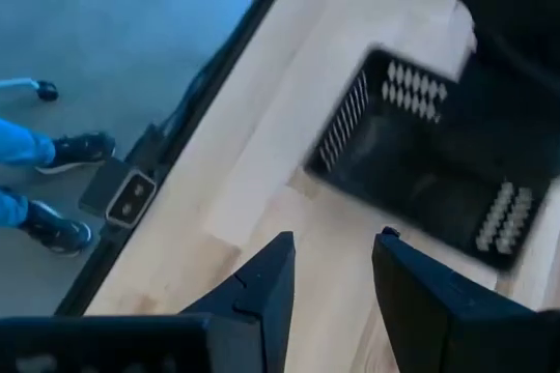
[request] Tell me whether the black basket at <391, 154> sits left of the fingers. Reply YES or NO.
[reply] NO
[request] In this picture, how far from the camera is the black basket at <391, 154> (inches)? A rough figure will do.
[reply] 13 inches
